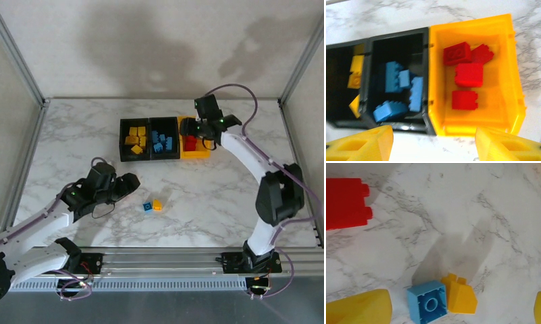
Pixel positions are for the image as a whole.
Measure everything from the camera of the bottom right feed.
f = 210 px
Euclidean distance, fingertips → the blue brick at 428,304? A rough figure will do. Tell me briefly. I'd put it at 11 cm.
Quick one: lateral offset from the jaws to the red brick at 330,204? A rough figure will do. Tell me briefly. Just about 8 cm to the left.
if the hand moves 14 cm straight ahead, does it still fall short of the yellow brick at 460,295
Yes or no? no
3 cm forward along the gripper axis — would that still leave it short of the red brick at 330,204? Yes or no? yes
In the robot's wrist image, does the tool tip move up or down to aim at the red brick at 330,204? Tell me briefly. That's a move up.
